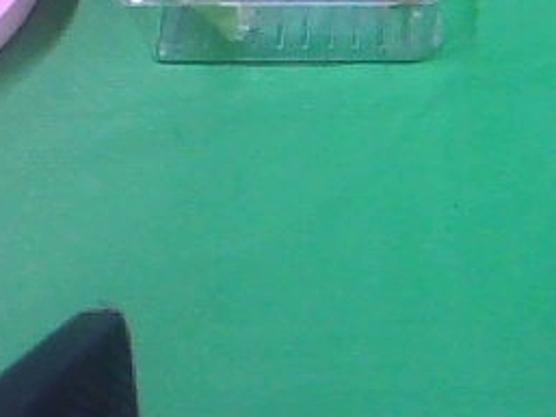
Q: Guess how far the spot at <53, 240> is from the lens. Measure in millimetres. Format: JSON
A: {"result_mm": 420}
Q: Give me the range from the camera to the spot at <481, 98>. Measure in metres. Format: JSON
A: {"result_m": 0.438}
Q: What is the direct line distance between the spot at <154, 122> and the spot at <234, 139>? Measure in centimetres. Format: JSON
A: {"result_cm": 3.4}
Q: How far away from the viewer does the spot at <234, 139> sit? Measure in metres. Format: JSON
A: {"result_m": 0.439}
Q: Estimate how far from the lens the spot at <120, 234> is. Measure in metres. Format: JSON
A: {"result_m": 0.419}
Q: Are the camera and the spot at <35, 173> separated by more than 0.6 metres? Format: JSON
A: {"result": false}
